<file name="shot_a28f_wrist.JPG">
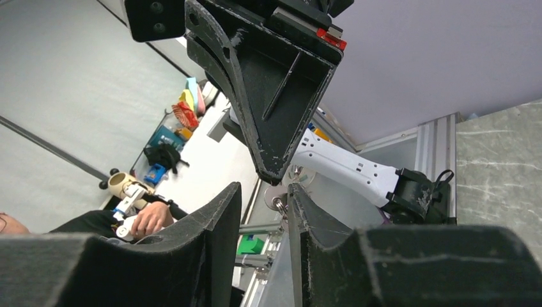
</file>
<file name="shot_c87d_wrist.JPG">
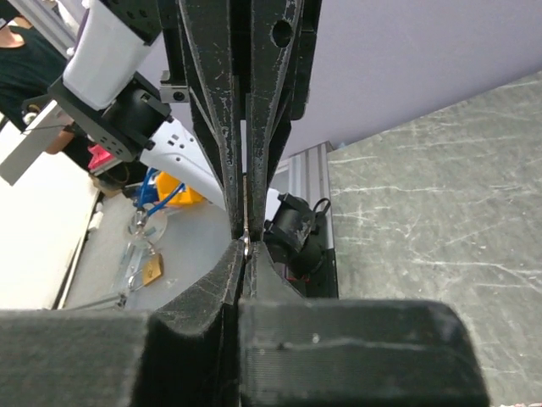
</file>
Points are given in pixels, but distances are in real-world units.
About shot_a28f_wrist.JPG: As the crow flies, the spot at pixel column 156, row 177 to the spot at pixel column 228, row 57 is 102 inches.
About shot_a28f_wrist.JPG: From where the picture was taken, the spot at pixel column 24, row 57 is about 93 inches away.
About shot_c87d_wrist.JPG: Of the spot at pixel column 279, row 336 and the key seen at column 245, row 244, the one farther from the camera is the key seen at column 245, row 244.
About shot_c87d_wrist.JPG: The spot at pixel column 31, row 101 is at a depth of 53 inches.
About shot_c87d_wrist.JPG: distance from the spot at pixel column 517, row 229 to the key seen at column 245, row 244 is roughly 19 inches
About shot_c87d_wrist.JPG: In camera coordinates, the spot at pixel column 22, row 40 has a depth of 55 inches.
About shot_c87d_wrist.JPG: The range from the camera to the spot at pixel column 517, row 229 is 19 inches.
